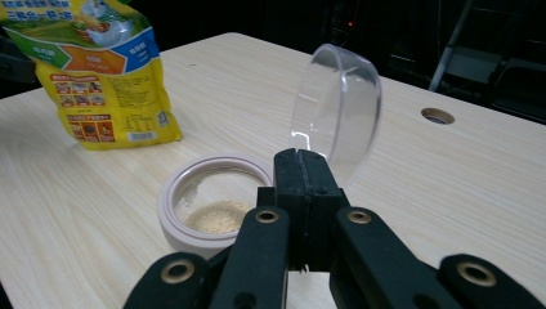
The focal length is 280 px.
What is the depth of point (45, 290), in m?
0.220
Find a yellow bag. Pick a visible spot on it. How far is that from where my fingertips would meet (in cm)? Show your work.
Where the fingertips would meet: pixel (294, 175), depth ≈ 11.2 cm
Yellow bag: pixel (85, 39), depth ≈ 27.0 cm
Forward = object depth − fingertip depth = 27.0 − 11.2 = 15.8 cm
Right of the fingertips ≈ -19.1 cm
Down from the fingertips ≈ -12.2 cm
Distance = √(forward² + right² + down²) = √(15.8² + (-19.1)² + (-12.2)²) = 27.6 cm
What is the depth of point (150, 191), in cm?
30.3
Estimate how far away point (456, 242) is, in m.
0.263
